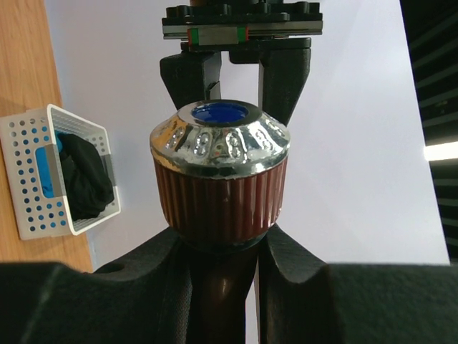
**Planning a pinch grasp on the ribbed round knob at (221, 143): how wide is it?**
Approx. 3.3 cm.

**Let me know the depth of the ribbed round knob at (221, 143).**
Approx. 7.2 cm.

